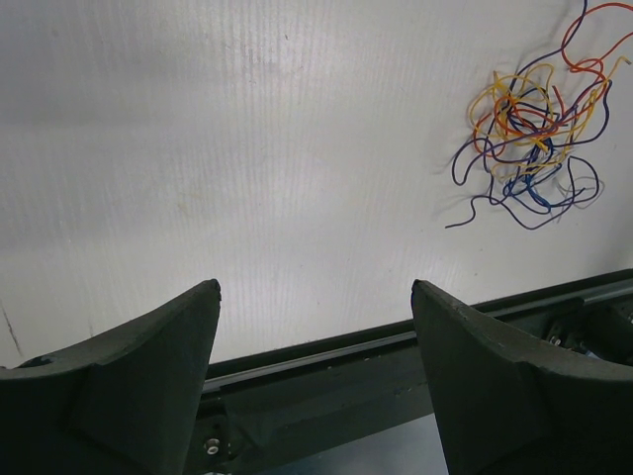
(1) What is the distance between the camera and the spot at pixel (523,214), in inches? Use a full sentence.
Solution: The spot at pixel (523,214) lies at roughly 14.6 in from the camera.
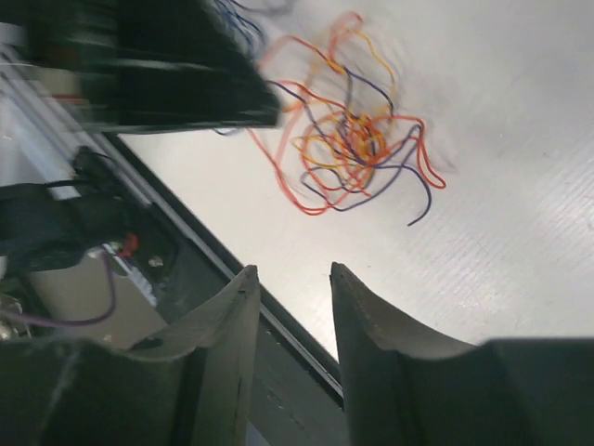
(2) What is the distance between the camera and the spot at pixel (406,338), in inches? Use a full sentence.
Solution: The spot at pixel (406,338) lies at roughly 2.9 in from the camera.
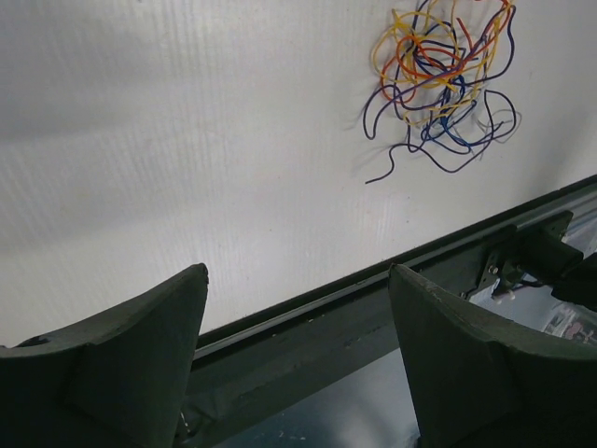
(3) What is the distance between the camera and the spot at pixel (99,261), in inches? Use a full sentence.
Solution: The spot at pixel (99,261) lies at roughly 8.8 in from the camera.
